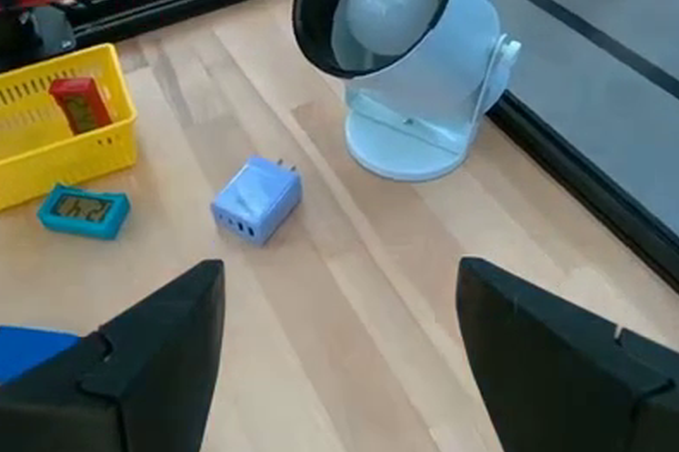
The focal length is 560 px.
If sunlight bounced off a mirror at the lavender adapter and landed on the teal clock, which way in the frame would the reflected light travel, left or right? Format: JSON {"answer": "left"}
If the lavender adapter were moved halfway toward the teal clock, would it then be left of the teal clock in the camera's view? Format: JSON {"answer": "no"}
